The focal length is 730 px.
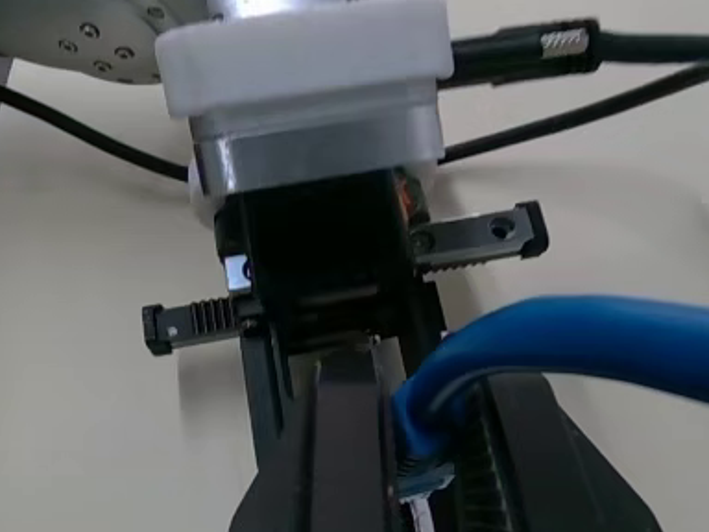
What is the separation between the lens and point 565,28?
0.167m

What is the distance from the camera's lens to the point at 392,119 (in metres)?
0.141

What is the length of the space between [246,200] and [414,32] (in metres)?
0.048

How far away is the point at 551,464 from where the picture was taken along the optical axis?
0.224 ft

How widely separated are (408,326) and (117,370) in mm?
108

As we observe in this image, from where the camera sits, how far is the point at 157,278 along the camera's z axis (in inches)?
9.56

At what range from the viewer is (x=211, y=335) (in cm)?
19.0

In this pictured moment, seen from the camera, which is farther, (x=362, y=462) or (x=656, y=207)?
(x=656, y=207)

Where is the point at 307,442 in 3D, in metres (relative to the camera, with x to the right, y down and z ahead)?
(-0.005, 0.018, 0.073)

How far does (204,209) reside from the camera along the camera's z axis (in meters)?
0.171

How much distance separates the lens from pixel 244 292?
0.167 metres

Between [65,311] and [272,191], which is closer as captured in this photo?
[272,191]

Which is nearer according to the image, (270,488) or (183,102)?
(270,488)

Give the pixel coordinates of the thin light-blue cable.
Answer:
(680, 350)

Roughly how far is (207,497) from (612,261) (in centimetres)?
14.4

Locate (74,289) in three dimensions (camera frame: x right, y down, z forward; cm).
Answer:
(-9.5, 0.8, 24.4)

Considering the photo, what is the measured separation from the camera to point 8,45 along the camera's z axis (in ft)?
0.736
